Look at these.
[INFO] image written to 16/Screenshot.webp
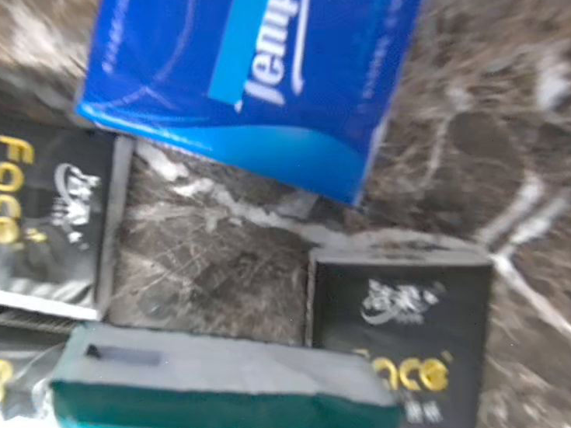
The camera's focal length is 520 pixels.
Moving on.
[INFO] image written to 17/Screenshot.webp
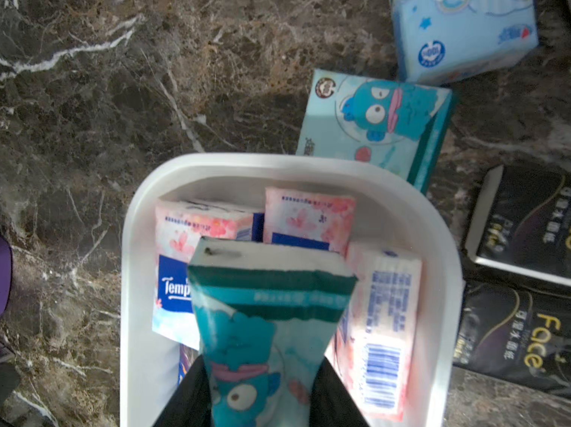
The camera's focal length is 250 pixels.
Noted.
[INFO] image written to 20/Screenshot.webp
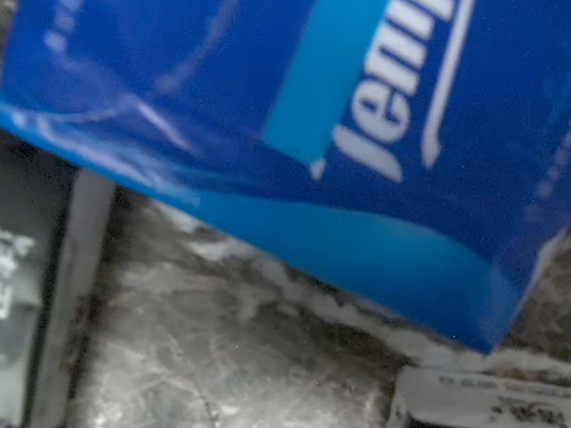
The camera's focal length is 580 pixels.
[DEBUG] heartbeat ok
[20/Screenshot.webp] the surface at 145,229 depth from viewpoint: 107 mm
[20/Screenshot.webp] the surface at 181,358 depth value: 111 mm
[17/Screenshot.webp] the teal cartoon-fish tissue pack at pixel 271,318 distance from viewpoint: 65 mm
